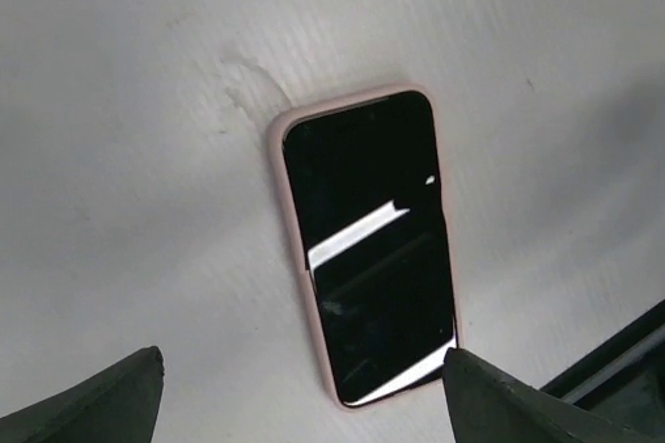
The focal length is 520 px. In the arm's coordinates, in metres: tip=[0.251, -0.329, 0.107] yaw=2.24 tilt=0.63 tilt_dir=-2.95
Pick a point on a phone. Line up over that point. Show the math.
Phone: at (355, 159)
Spot straight below the gripper: (239, 271)
Error right in the image ≈ 0.051 m
Error up in the image ≈ 0.049 m
Image right, in the arm's axes = (cos(yaw), sin(yaw)) = (cos(2.24), sin(2.24)) = (-0.620, 0.784)
Image up, in the arm's axes = (-sin(yaw), cos(yaw)) = (-0.784, -0.620)
Move = error right * image right + error up * image up = 0.051 * (-0.620, 0.784) + 0.049 * (-0.784, -0.620) = (-0.070, 0.010) m
New position = tip + move = (0.251, -0.329) + (-0.070, 0.010) = (0.181, -0.319) m
Distance to move = sqrt((-0.070)^2 + 0.010^2) = 0.071 m
Lined up already (within 0.02 m)? 0.071 >= 0.02, so no
